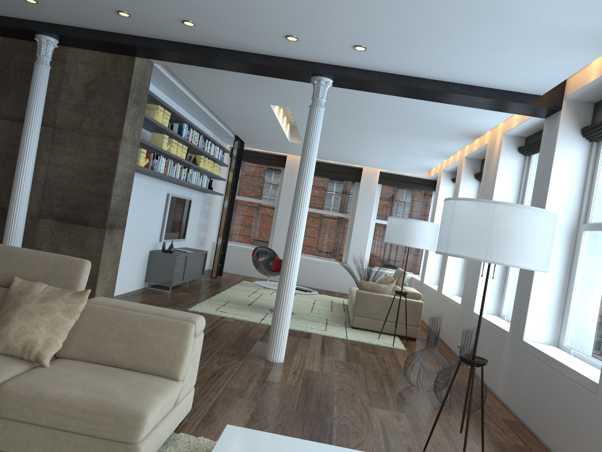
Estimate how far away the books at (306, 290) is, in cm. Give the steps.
Opposite edges: (295, 287), (317, 293)
Physical size ~ 34.5 cm
Size in the image = sqrt((317 - 295)**2 + (293 - 287)**2) = 23 px
Focal length ~ 520 px
Distance = focal length * physical size / size in the image = 520 * 34.5 / 23 = 780.0 cm
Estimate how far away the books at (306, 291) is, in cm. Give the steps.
Opposite edges: (295, 291), (317, 292)
Physical size ~ 34.7 cm
Size in the image = sqrt((317 - 295)**2 + (292 - 291)**2) = 22 px
Distance = focal length * physical size / size in the image = 520 * 34.7 / 22 = 820.2 cm
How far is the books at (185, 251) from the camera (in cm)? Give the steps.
Opposite edges: (174, 249), (193, 252)
Physical size ~ 33.6 cm
Size in the image = sqrt((193 - 174)**2 + (252 - 249)**2) = 19 px
Distance = focal length * physical size / size in the image = 520 * 33.6 / 19 = 919.6 cm
